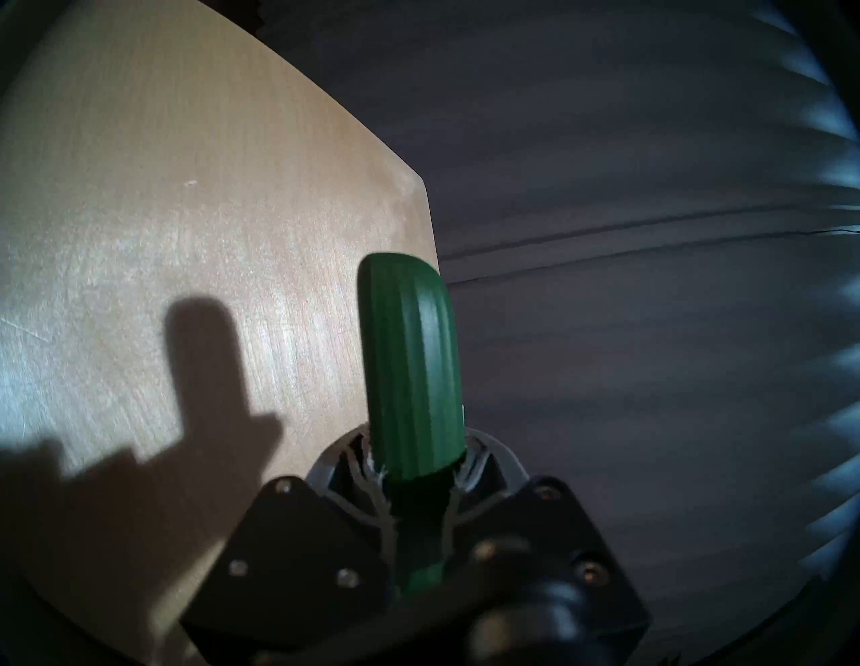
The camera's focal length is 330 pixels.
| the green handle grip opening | 1 inch |
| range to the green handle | 4 inches |
